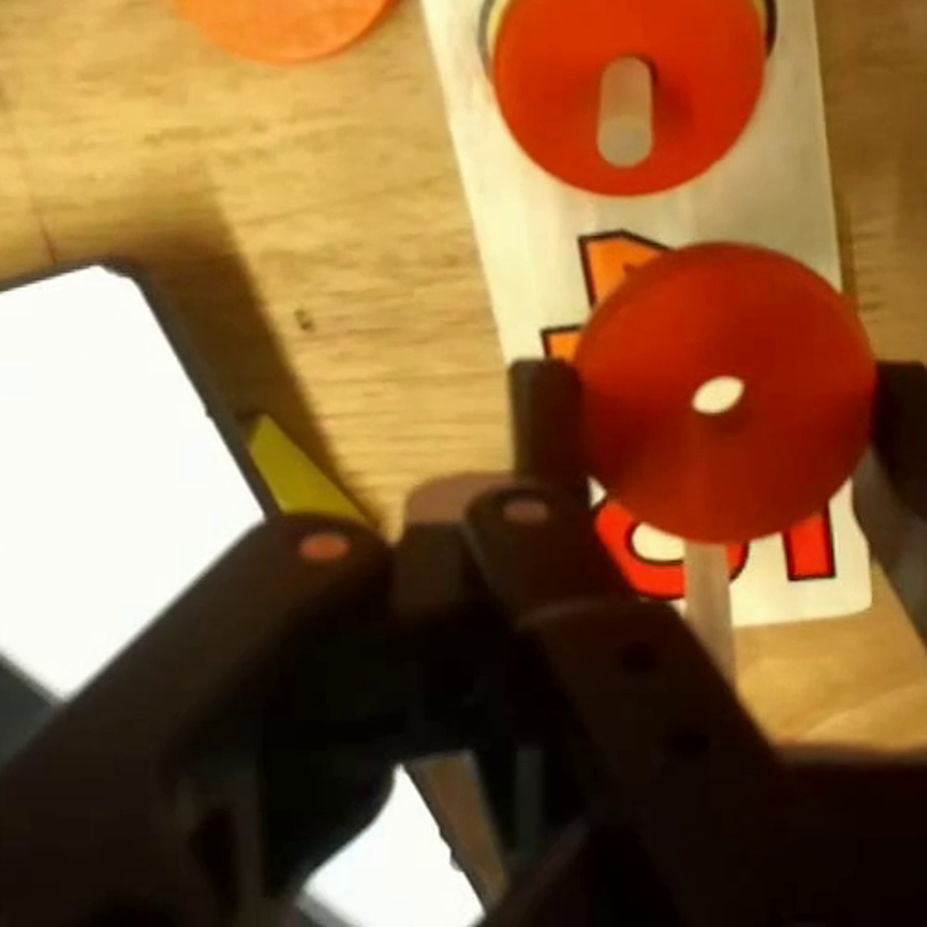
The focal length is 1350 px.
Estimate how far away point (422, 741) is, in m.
0.120
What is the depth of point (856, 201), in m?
0.211
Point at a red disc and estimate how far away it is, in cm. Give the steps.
Pixel: (723, 321)
Endpoints: (709, 243), (747, 541)
Apparent size = √((747 - 709)² + (541 - 243)²) = 300 px
Real size ≈ 3.5 cm
Depth = focal length · real size / apparent size = 1350 · 3.5 / 300 = 15.8 cm
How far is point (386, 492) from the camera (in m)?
0.245
